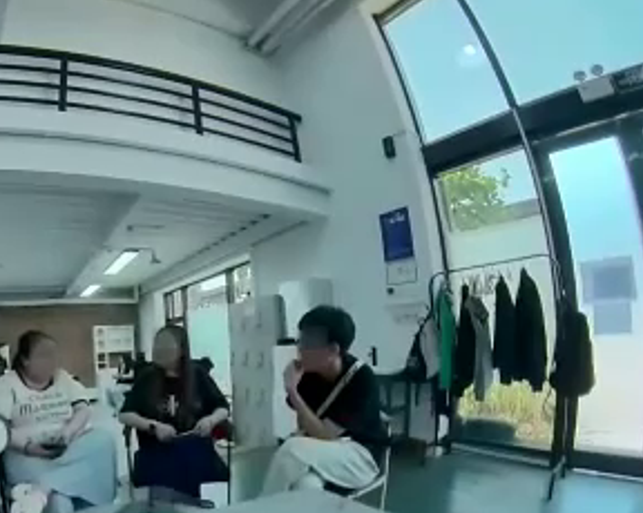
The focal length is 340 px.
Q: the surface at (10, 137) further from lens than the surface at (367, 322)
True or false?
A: False
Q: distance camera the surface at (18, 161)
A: I'd estimate 1.66 m.
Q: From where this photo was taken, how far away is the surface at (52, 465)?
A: 0.83 m or so.
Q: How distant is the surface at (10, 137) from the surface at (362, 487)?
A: approx 2.90 m
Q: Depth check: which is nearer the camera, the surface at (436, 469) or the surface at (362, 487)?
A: I'd say the surface at (362, 487).
